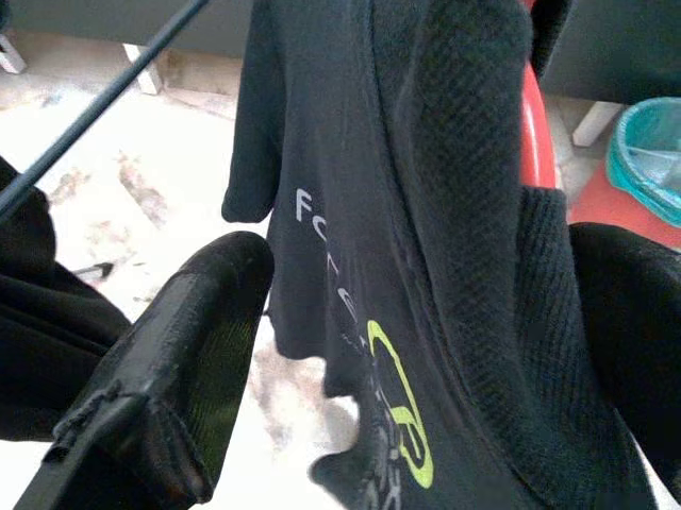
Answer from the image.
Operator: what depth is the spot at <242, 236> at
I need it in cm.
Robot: I'd say 9.4 centimetres.
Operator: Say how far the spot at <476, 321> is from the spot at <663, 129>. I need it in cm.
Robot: They're about 96.7 centimetres apart.
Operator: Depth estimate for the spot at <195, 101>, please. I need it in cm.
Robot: 117.8 centimetres.
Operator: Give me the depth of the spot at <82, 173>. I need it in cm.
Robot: It's 104.5 centimetres away.
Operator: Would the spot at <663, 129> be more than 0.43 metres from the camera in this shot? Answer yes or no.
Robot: Yes
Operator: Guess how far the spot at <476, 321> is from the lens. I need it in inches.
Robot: 2.7 inches.
